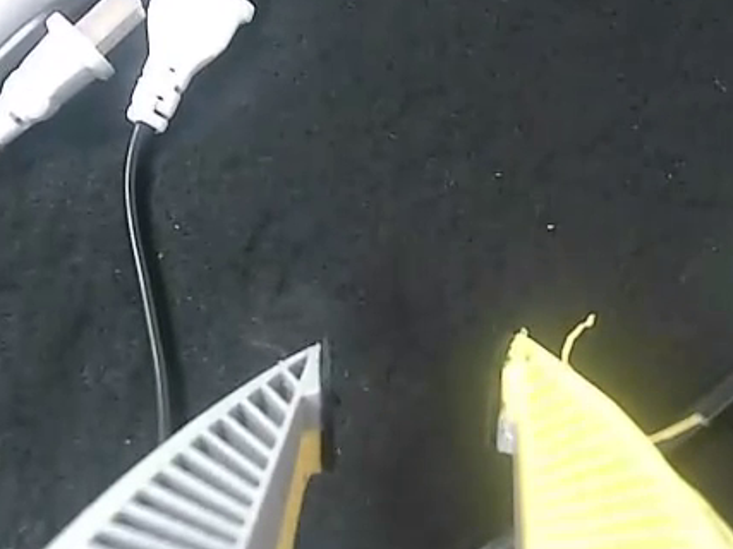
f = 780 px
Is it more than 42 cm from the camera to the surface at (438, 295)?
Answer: Nope.
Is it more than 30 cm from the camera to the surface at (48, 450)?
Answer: Nope.
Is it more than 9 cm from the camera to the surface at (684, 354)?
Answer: Yep.
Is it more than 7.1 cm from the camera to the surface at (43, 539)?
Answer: Yep.
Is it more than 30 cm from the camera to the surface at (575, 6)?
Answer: Nope.
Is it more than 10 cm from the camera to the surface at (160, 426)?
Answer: Yep.
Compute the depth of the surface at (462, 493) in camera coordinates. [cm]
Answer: About 15.3 cm.
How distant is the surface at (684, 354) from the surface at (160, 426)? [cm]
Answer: About 10.8 cm.
